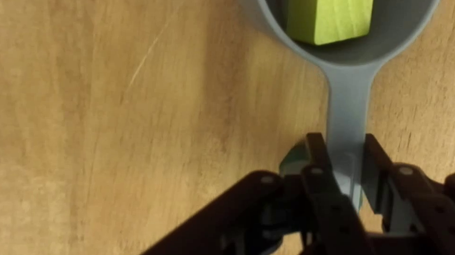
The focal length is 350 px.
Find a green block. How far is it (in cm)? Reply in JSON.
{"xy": [331, 0], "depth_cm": 15.6}
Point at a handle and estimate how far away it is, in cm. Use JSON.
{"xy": [350, 80], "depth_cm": 14.8}
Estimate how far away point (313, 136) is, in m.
0.160
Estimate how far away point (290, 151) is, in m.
0.210
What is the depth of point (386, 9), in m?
0.170
